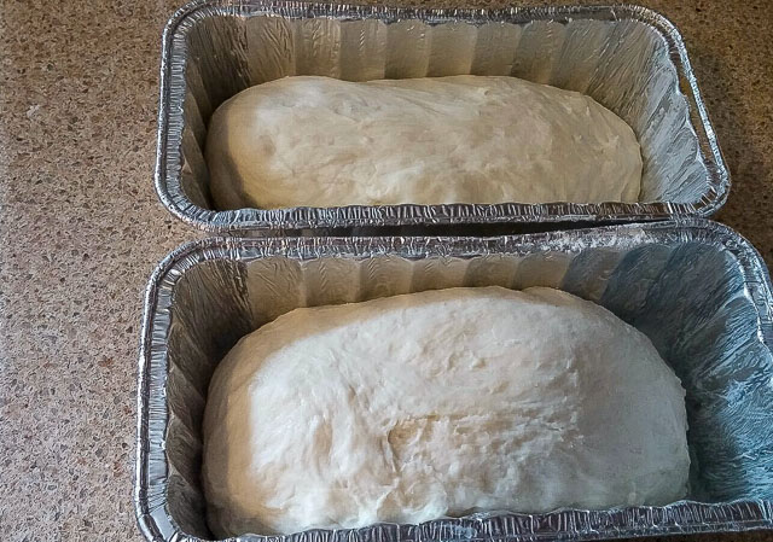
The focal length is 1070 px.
1. how far away is the spot at (x=329, y=359) from the raised dough loaf near (x=439, y=414)
49 mm.
2. How far away does the raised dough loaf near (x=439, y=414) sit from the point where this was shot?
399 mm.
3. how far away is the spot at (x=329, y=359) from the camera in this shot
414 mm.
4. How far away from the viewer does the spot at (x=271, y=185) sit?
465 mm.
5. How far away does the spot at (x=581, y=239) sit from the point where this was shot?
430 mm.
